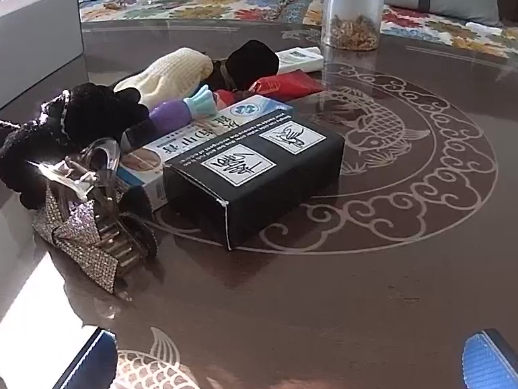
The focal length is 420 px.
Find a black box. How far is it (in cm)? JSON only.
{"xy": [244, 178], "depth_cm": 21.9}
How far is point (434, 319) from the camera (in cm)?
19.2
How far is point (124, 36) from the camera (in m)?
0.579
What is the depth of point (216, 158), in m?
0.232
